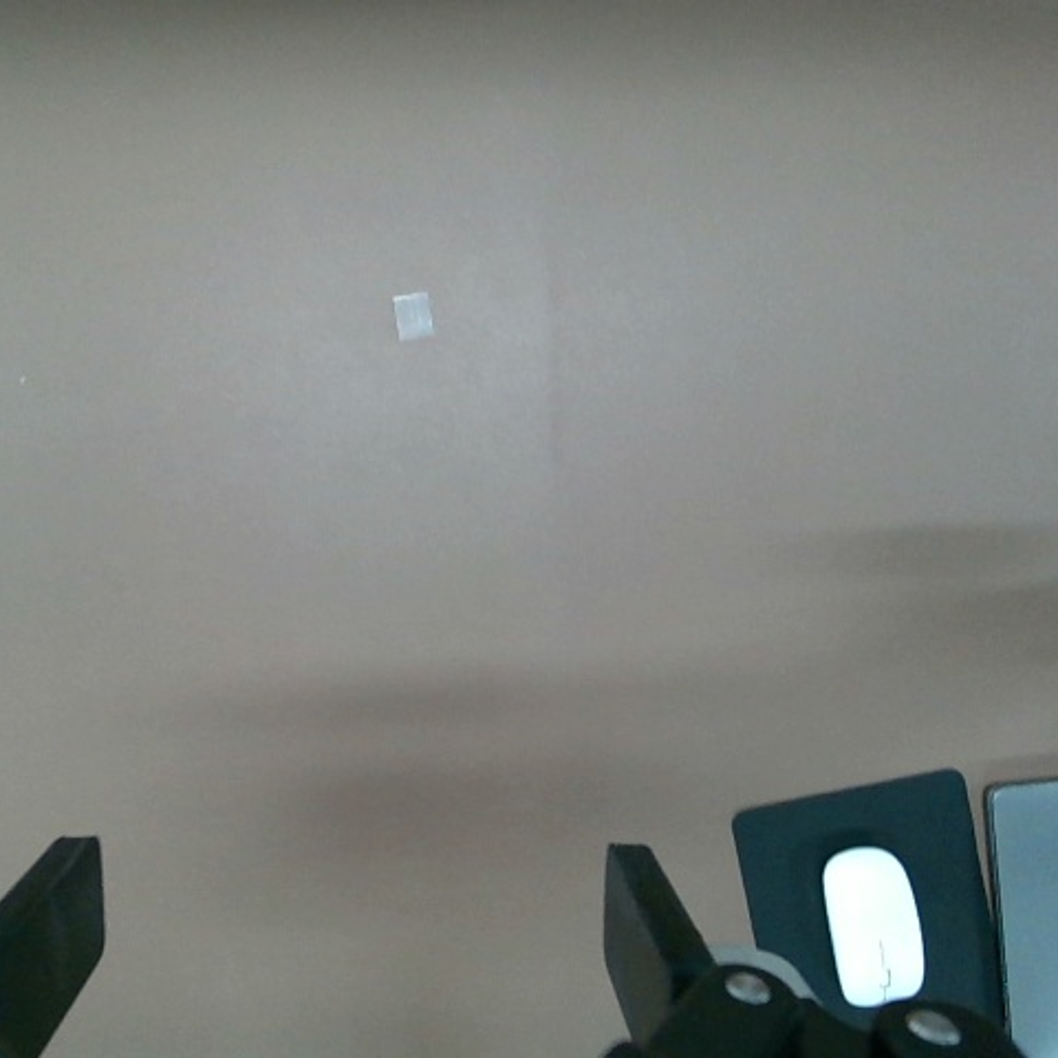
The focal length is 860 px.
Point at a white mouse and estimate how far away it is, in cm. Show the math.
Position in the image: (876, 931)
Endpoints: (829, 933), (918, 917)
Apparent span = √((918 − 829)² + (933 − 917)²) = 90 px
Real span ≈ 5.9 cm
Depth = focal length × real span ÷ apparent span = 860 × 5.9 ÷ 90 = 56.4 cm
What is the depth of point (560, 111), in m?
0.57
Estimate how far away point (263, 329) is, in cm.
58.9
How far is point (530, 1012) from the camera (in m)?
0.61
